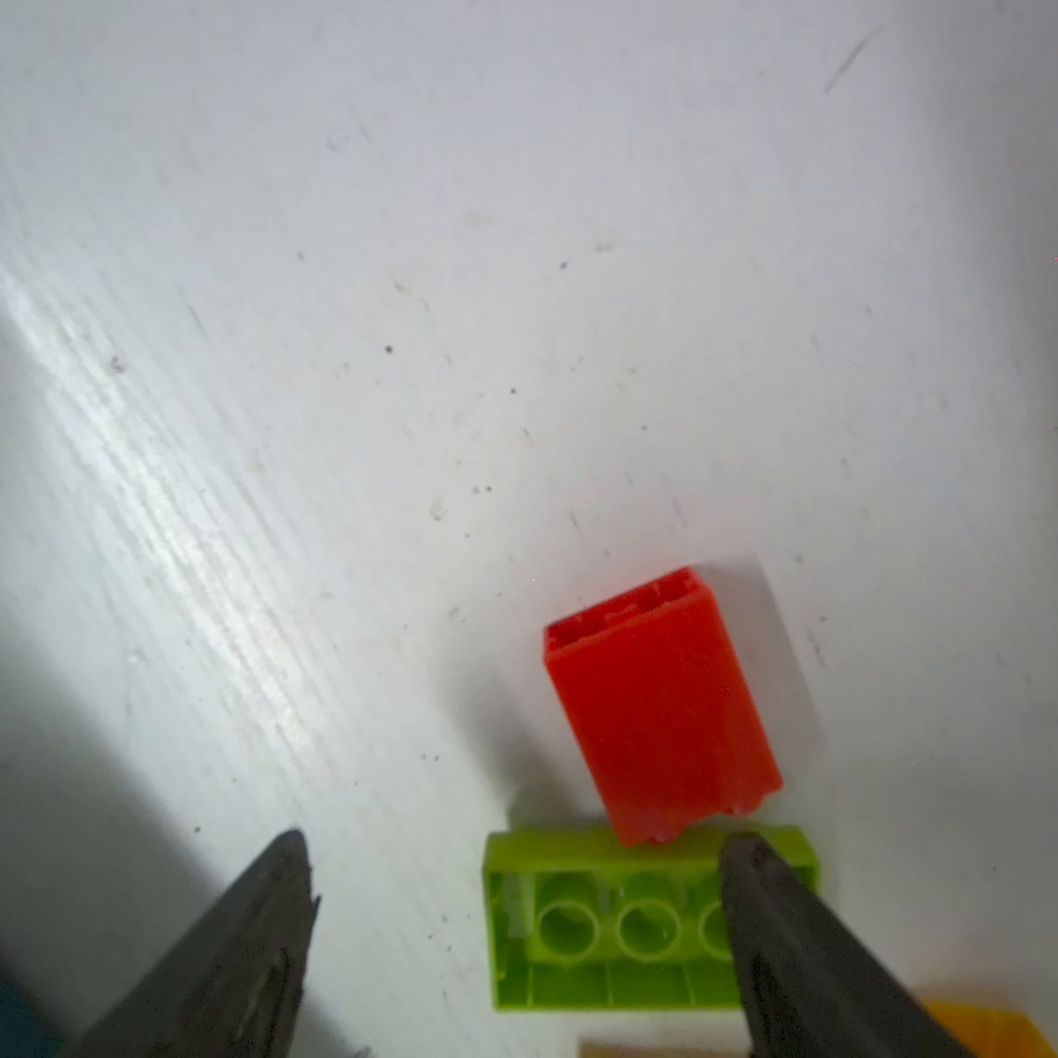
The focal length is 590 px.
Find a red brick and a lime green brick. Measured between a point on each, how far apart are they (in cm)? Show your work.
Red brick: pixel (660, 706), depth ≈ 10.6 cm
Lime green brick: pixel (614, 924), depth ≈ 11.8 cm
Difference in the image plane ≈ 4.5 cm
Depth difference = 11.8 − 10.6 = 1.2 cm
Straight-line distance = √(difference in the image plane² + depth difference²) = √(4.5² + 1.2²) = 4.7 cm
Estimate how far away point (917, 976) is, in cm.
13.0
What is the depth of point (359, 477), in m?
0.116
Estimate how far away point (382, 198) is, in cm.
10.7
